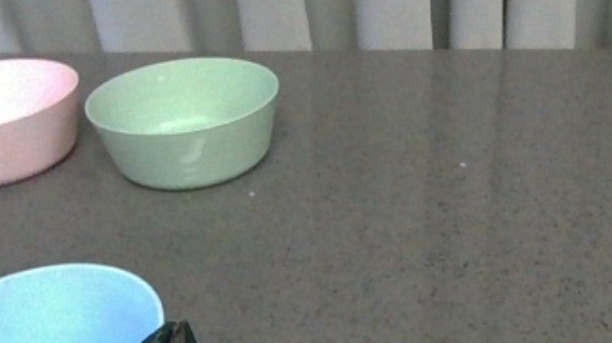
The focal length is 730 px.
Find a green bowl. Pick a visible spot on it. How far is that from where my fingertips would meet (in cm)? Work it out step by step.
Where the fingertips would meet: at (466, 336), depth ≈ 10.0 cm
Green bowl: at (177, 138), depth ≈ 40.9 cm
Forward = object depth − fingertip depth = 40.9 − 10.0 = 30.9 cm
Right of the fingertips ≈ -13.9 cm
Down from the fingertips ≈ -4.2 cm
Distance = √(forward² + right² + down²) = √(30.9² + (-13.9)² + (-4.2)²) = 34.1 cm
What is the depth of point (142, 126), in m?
0.489
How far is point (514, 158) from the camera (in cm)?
47.2
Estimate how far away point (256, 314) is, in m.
0.341
